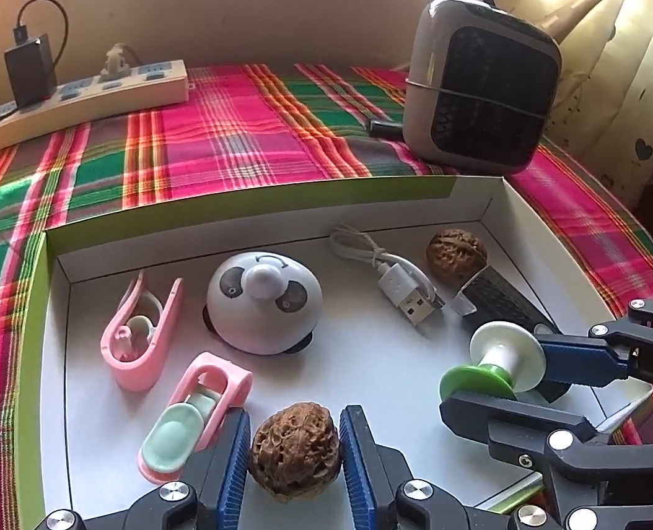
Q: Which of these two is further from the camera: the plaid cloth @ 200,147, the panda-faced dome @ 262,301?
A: the plaid cloth
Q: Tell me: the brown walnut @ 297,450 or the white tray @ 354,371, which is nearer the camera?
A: the brown walnut
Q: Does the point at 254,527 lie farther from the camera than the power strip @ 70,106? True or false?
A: false
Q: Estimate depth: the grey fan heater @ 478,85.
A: 23.1 cm
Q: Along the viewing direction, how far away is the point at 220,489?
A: 7.1 cm
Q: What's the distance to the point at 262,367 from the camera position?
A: 13.9 cm
